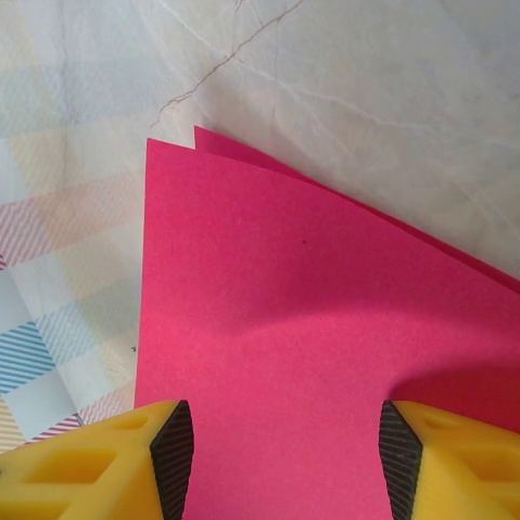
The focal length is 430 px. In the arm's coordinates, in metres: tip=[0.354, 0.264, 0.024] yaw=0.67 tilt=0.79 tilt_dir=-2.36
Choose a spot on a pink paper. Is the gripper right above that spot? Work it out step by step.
Pink paper: at (296, 308)
Going straight down, the gripper lands at: (331, 384)
Error right in the picture ≈ -0.011 m
Error up in the picture ≈ 0.017 m
Picture right, in the arm's axes = (cos(yaw), sin(yaw)) = (cos(0.67), sin(0.67)) = (0.784, 0.621)
Picture up, in the arm's axes = (-sin(yaw), cos(yaw)) = (-0.621, 0.784)
Move = error right * picture right + error up * picture up = -0.011 * (0.784, 0.621) + 0.017 * (-0.621, 0.784) = (-0.019, 0.006) m
Goal = tip + move = (0.354, 0.264) + (-0.019, 0.006) = (0.335, 0.270) m
Length of the move = sqrt((-0.019)^2 + 0.006^2) = 0.01992 m
Lined up (within 0.02 m)? 0.01992 < 0.02, so yes
